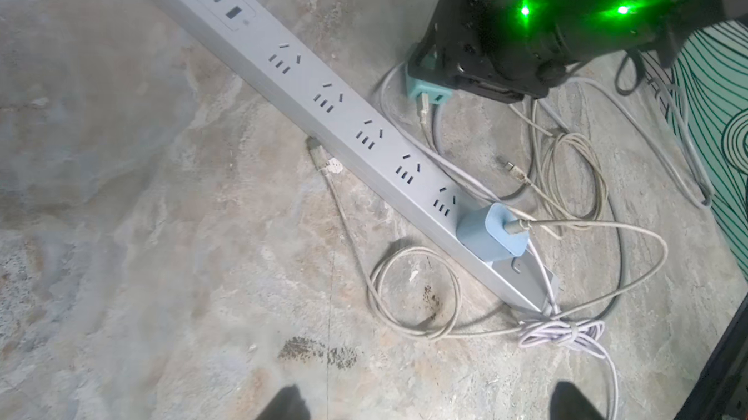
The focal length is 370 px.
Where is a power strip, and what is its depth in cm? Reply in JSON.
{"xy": [338, 104], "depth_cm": 31.0}
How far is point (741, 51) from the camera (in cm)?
57.2
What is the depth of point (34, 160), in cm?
23.4
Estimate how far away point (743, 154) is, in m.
0.605
